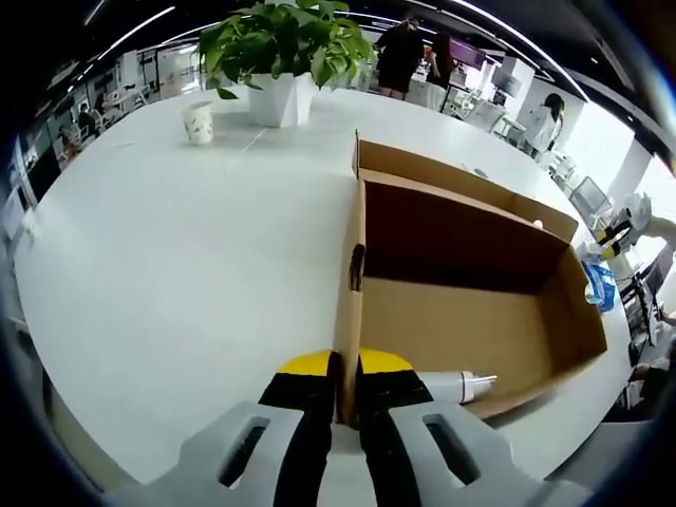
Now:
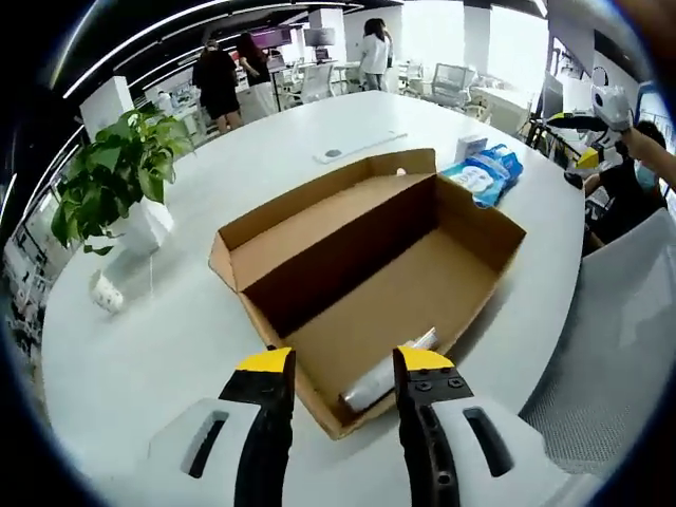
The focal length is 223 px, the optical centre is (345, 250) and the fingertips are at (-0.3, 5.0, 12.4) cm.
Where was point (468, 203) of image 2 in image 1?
[580, 291]
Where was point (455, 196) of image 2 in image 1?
[574, 277]
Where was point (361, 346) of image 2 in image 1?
[417, 338]
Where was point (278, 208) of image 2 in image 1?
[418, 167]
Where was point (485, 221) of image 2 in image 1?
[583, 317]
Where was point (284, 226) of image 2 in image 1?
[416, 183]
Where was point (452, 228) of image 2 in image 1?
[548, 306]
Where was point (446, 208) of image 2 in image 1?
[559, 282]
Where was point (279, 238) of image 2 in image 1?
[410, 184]
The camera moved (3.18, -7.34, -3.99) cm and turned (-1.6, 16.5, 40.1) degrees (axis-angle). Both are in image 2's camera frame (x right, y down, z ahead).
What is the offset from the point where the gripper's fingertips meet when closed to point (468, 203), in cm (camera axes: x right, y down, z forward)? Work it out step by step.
Same point in image 1: (580, 291)
Lens distortion: too large to triangulate
Depth by eye ≈ 26.2 cm
Right of the camera ≈ 16.5 cm
Down from the camera ≈ -6.3 cm
From the fingertips = (right, down, depth) - fingertips = (16.5, -6.3, 26.2) - (-0.3, 5.0, 12.4) = (16.8, -11.3, 13.8) cm
Between the fingers? no
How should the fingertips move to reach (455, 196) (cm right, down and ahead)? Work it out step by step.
Same point in image 1: (574, 277)
Lens distortion: too large to triangulate
Depth by eye ≈ 27.5 cm
Right of the camera ≈ 15.2 cm
Down from the camera ≈ -7.4 cm
From the fingertips = (right, down, depth) - fingertips = (15.2, -7.4, 27.5) - (-0.3, 5.0, 12.4) = (15.5, -12.4, 15.1) cm
Between the fingers? no
